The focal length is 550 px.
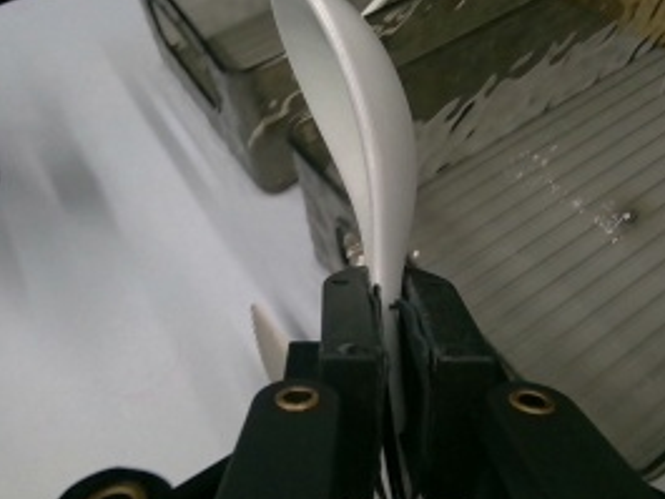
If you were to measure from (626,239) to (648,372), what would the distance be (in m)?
0.064

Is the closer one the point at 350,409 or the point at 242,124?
the point at 350,409

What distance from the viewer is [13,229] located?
0.287 m

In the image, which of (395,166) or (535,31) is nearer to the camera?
(395,166)

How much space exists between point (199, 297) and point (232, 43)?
0.630ft

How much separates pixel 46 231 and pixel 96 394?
0.104 meters

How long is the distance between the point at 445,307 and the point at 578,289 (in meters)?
0.170

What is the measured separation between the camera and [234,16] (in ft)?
1.208

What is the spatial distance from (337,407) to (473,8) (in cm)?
24.8

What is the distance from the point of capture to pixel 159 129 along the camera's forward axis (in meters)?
0.321

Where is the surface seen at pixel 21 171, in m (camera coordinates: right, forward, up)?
(-0.179, 0.312, 0.045)

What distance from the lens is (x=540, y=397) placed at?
6.8 cm

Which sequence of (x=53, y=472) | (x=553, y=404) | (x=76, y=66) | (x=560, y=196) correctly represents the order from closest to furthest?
(x=553, y=404) → (x=53, y=472) → (x=560, y=196) → (x=76, y=66)

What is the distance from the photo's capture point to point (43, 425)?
8.69 inches

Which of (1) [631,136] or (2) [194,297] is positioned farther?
(1) [631,136]

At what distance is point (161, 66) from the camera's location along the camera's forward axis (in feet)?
1.171

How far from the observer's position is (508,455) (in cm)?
6.0

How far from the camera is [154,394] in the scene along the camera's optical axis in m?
0.223

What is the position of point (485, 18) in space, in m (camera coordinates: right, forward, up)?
(0.075, 0.273, 0.113)

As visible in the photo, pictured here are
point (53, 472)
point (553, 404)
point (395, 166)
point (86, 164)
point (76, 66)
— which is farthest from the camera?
point (76, 66)

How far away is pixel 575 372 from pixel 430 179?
0.377 ft

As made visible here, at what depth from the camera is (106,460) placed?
0.688ft

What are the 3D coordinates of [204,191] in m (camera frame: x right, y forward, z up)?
(-0.067, 0.288, 0.030)
